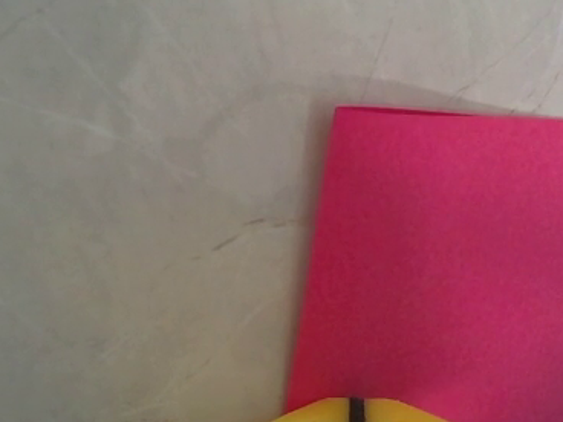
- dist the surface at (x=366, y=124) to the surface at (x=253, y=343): 33 mm
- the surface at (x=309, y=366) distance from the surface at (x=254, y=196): 27 mm
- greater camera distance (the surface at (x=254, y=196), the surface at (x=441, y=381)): The surface at (x=441, y=381)
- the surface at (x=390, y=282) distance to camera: 88 mm
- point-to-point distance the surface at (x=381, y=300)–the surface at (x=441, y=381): 22 mm
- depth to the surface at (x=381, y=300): 88 mm
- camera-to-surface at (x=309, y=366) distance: 87 mm
